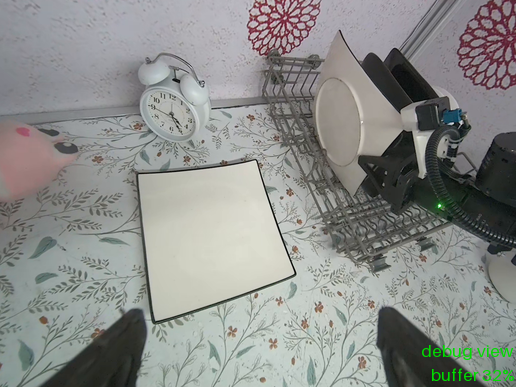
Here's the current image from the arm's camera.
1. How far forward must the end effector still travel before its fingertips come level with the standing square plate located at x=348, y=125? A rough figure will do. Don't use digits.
thirty-seven centimetres
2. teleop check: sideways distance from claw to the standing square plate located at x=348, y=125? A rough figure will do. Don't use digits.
right: sixteen centimetres
